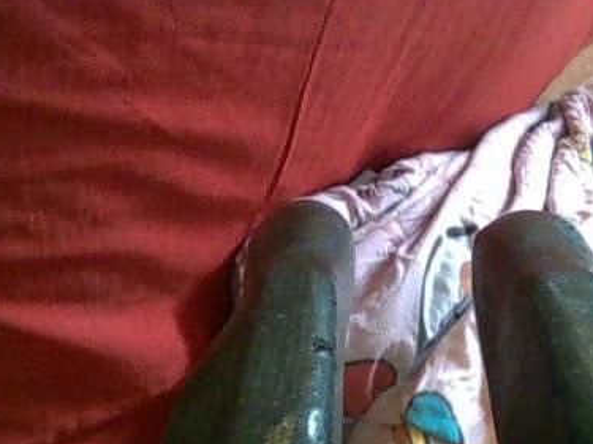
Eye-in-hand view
In this picture, how far from the camera is the spot at pixel column 81, row 438? Tell me briefly. -> 49.0 centimeters or so.
In this picture, how far from the camera is the spot at pixel column 263, row 147? Tell me briefly. -> 42.9 centimeters or so.
In this picture, how far from the camera is the spot at pixel column 258, row 142? Tell me briefly. -> 42.0 centimeters or so.
In this picture, how far from the camera is the spot at pixel column 540, row 24? Tell me briefly. -> 63.2 centimeters or so.
